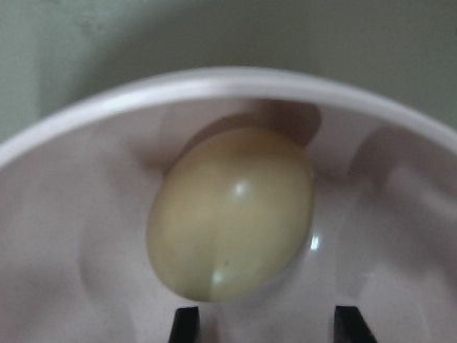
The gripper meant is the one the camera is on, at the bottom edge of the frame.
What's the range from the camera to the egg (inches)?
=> 5.2 inches
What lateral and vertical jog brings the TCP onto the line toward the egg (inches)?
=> 0.5 inches to the left / 1.8 inches up
